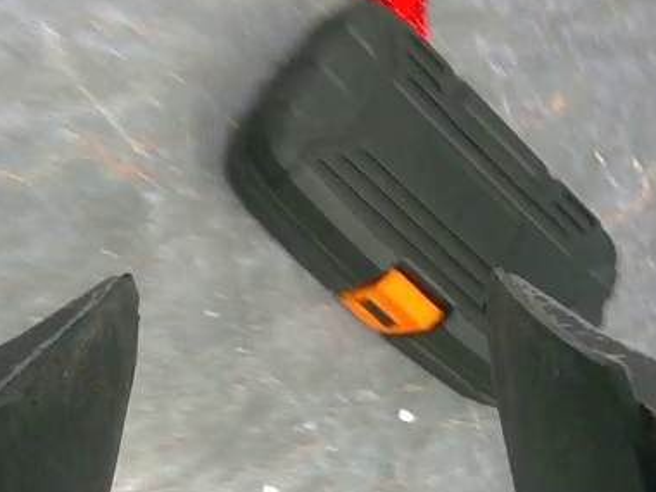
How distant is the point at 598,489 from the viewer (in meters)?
0.094

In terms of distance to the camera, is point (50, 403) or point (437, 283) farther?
point (437, 283)

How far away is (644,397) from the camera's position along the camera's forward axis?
88 mm

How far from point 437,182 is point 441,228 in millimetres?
28

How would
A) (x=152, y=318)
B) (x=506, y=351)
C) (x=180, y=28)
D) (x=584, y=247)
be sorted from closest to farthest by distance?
(x=506, y=351) < (x=152, y=318) < (x=180, y=28) < (x=584, y=247)

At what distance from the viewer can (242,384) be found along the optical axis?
0.400m

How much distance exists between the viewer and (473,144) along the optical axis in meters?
0.439

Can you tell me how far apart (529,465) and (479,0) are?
50.7cm

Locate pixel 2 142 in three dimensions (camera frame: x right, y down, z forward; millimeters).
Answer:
(-159, -51, 360)

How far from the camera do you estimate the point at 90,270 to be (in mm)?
370

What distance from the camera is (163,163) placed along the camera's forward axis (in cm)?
40.2

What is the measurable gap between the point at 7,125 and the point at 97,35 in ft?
0.237

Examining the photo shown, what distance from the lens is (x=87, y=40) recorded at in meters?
0.393

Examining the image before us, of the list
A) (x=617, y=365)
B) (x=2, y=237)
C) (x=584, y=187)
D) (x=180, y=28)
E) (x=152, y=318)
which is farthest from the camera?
(x=584, y=187)

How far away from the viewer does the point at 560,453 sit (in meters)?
0.108

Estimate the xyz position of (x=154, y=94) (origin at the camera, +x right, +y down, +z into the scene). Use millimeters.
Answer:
(-96, -84, 407)

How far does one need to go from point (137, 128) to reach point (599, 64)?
41.9 centimetres

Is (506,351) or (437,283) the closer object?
(506,351)

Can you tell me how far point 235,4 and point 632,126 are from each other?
1.218 feet

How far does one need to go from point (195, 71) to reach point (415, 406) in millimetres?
237

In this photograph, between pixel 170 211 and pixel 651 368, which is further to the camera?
pixel 170 211

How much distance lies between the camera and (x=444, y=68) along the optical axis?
43.7cm

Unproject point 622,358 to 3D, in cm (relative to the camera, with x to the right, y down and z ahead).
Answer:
(4.0, 1.5, 10.2)
